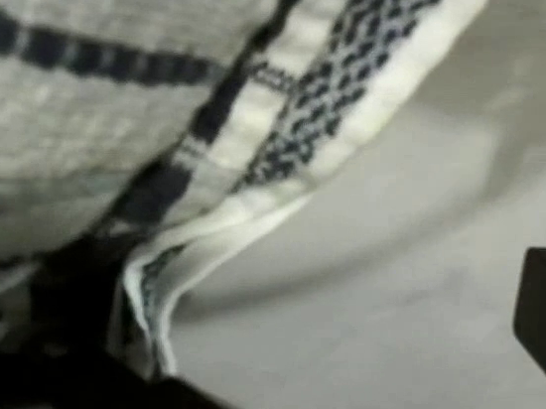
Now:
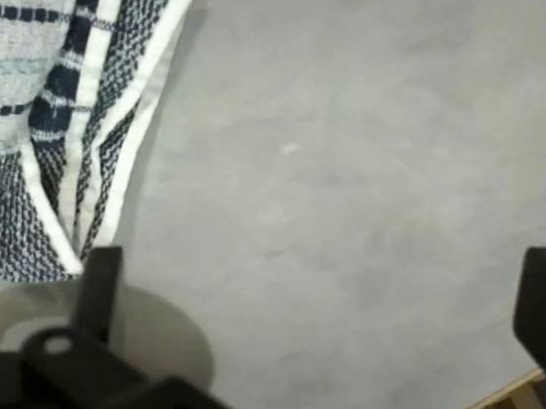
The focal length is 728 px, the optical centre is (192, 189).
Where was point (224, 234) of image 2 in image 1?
[332, 282]
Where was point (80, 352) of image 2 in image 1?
on the gripper
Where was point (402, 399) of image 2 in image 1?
out of view
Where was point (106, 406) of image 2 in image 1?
on the gripper
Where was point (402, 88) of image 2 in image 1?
out of view
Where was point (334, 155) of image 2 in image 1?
out of view
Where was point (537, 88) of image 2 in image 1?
out of view
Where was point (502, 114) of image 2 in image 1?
out of view
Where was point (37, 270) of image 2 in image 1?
out of view
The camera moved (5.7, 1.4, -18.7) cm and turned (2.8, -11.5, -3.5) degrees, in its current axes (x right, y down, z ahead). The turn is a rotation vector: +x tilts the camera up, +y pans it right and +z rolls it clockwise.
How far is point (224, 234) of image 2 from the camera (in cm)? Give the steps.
In image 1: (332, 282)
Lens distortion: small
With the camera's turn undone = (332, 282) rotated by (-2.8, 11.5, 3.5) degrees = (486, 339)
Parallax in x = 486 - 224 = 262 px
Pixels from centre = 486 - 192 = 294 px
Depth = (focal length × move right - pixels from centre × move ahead) / parallax = (728 × 5.7 - 294 × (-18.7)) / 262 = (4149.6 - (-5497.8)) / 262 = 9647.4 / 262 = 36.8 cm
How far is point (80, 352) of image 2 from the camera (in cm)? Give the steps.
In image 1: it moves with the camera, so can't triangulate
Depth by eye ≈ 11.3 cm
